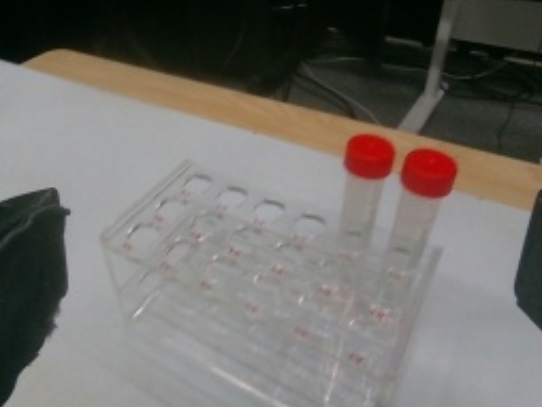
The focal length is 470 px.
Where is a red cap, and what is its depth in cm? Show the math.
Pixel: (370, 150)
Edge pixels: (346, 156), (393, 156)
Apparent size = 393 - 346 = 47 px
Real size ≈ 1.9 cm
Distance from the camera = focal length × real size / apparent size = 470 × 1.9 / 47 = 19.0 cm
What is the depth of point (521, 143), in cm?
147.5
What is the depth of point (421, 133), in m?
1.540
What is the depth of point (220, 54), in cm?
162.5
